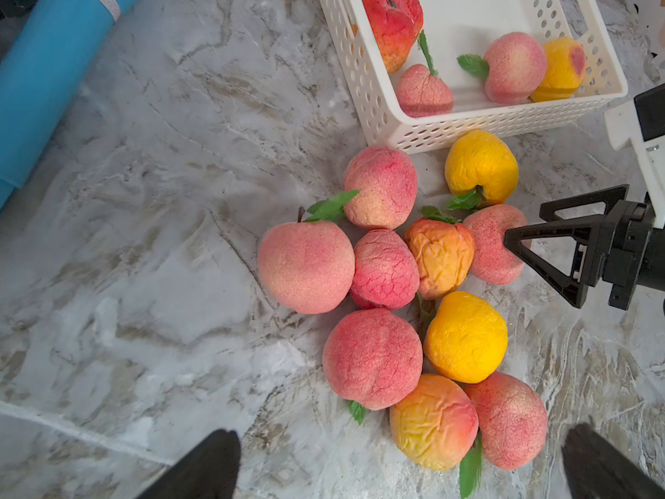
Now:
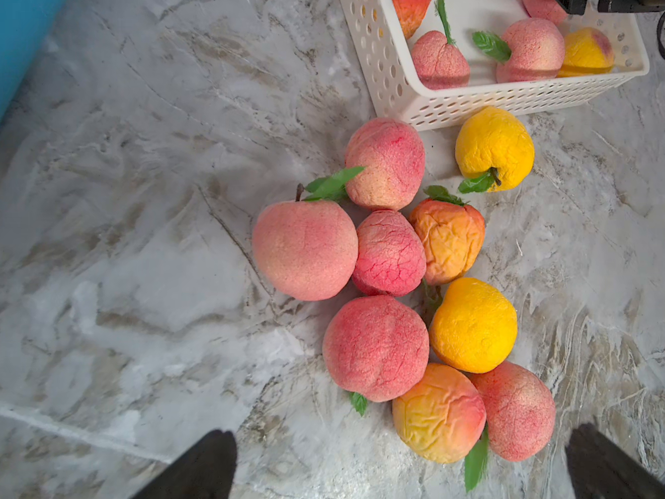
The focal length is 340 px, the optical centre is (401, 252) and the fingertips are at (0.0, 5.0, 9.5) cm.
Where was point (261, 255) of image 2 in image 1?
[265, 272]
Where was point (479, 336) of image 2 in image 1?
[470, 346]
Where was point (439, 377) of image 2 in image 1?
[432, 386]
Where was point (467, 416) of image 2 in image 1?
[458, 423]
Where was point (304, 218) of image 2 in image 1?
[304, 238]
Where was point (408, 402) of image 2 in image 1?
[403, 410]
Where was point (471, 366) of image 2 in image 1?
[463, 376]
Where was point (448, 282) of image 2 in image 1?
[441, 296]
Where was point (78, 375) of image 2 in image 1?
[98, 383]
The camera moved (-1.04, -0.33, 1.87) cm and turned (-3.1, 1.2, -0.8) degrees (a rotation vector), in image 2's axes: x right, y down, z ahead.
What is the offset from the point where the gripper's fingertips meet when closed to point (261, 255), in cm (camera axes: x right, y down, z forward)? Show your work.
In image 1: (265, 272)
Lens distortion: small
Without the rotation = (265, 272) rotated by (3.1, -1.2, 0.8) degrees = (257, 252)
Parallax in x = 257 − 261 = -4 px, too small to triangulate
Depth by eye ≈ 21.4 cm
Right of the camera = (x − centre x) × depth ÷ focal length = (261 − 401) × 21.4 ÷ 340 = -8.8 cm
Down from the camera = (y − centre y) × depth ÷ focal length = (255 − 252) × 21.4 ÷ 340 = 0.2 cm
Offset = (right, down, depth) − fingertips = (-8.8, 0.2, 21.4) − (0.0, 5.0, 9.5) = (-8.8, -4.8, 11.9) cm
Between the fingers? no
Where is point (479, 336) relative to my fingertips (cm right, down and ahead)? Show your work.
In image 1: (470, 346)
Lens distortion: small
Without the rotation = (470, 346) rotated by (3.1, -1.2, 0.8) degrees = (461, 327)
Parallax in x = 461 − 479 = -18 px
Pixels from centre = 461 − 401 = 60 px
Depth = (focal length × move right − pixels from centre × move ahead) ÷ parallax = (340 × (-1.04) − 60 × 1.87) ÷ (-18) = (-353.6 − 112.2) ÷ (-18) = -465.8 ÷ (-18) = 25.9 cm
Right of the camera ≈ 5.9 cm
Down from the camera ≈ 6.0 cm
Offset = (right, down, depth) − fingertips = (5.9, 6.0, 25.9) − (0.0, 5.0, 9.5) = (5.9, 1.0, 16.4) cm
Between the fingers? no
